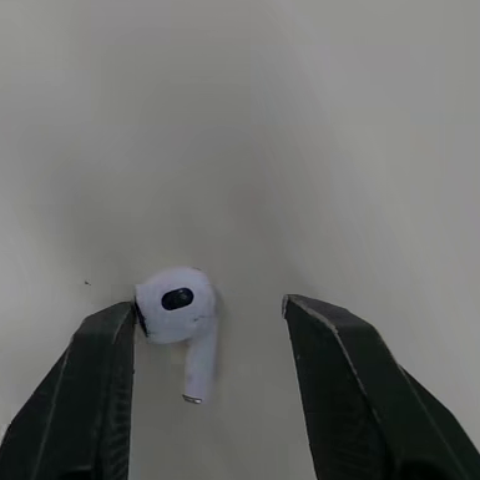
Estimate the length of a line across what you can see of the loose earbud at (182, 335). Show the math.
Actual size ~ 1.5 cm
Edges: (148, 338), (216, 334)
Size in pixels = sqrt((216 - 148)**2 + (338 - 334)**2) = 68 px
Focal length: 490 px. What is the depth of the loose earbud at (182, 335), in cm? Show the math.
Depth = focal length * actual size / size in pixels = 490 * 1.5 / 68 = 10.8 cm
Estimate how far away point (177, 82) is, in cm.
9.5
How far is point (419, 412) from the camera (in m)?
0.063
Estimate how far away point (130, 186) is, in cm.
9.6
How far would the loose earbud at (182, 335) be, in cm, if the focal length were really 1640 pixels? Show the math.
Depth = focal length * actual size / size in pixels = 1640 * 1.5 / 68 = 36.2 cm
